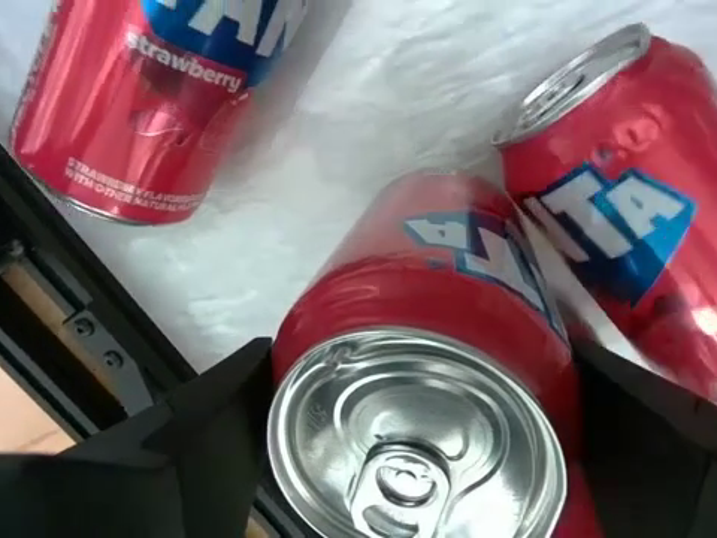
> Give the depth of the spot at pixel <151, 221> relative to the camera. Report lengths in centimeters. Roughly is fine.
Close to 16 cm.
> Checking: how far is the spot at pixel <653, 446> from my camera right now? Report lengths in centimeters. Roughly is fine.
Roughly 7 cm from the viewpoint.
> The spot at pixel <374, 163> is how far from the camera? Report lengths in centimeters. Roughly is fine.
Roughly 20 cm from the viewpoint.
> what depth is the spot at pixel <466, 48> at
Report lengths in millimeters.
It's 181 mm away.
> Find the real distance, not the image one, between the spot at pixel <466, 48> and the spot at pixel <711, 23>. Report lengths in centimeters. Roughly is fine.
Just about 9 cm.
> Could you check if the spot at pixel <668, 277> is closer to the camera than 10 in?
Yes
